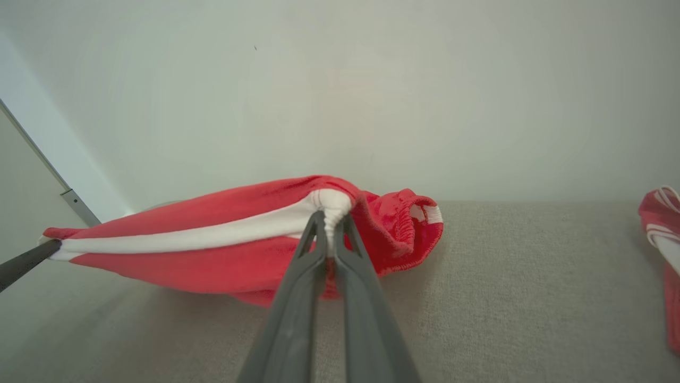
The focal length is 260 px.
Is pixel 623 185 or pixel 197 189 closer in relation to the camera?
pixel 623 185

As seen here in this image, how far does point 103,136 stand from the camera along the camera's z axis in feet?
2.834

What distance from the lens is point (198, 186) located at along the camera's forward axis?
79.4cm

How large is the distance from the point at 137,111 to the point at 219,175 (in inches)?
12.06

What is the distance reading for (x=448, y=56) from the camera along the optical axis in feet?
1.257

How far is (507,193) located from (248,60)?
55.2 cm

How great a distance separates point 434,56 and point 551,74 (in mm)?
162

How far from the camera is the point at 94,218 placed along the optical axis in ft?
3.600

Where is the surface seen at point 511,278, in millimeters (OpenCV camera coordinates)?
(145, 56, 217)

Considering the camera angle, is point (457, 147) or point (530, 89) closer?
point (530, 89)

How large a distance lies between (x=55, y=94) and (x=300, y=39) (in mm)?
1039

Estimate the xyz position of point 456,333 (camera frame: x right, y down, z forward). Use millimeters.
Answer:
(85, 90, 189)

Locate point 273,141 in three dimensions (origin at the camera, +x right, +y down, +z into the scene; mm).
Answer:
(-155, -162, 592)

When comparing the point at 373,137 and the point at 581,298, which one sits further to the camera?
the point at 373,137

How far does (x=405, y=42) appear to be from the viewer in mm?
396

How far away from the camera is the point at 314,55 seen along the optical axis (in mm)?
457

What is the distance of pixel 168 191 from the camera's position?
87.4 centimetres

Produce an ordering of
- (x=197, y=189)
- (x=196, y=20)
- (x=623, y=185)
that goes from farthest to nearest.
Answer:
(x=197, y=189), (x=196, y=20), (x=623, y=185)

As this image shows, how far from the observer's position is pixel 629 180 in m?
0.372

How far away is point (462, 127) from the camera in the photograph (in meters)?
0.429

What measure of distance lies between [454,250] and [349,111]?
0.337 metres

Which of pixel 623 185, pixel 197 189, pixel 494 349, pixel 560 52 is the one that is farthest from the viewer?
pixel 197 189

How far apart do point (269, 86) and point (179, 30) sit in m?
0.241
